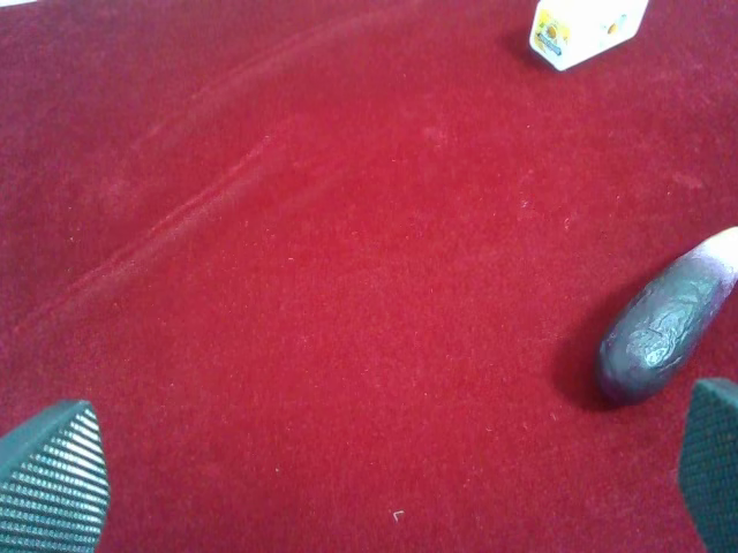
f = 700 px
Given the gripper's current pointing direction, how far ahead of the fingertips is the eggplant at pixel (670, 328)?
1: 22.6 centimeters
2: 7.0 centimeters
3: 10.3 centimeters
4: 15.3 centimeters
1: 22.6 centimeters

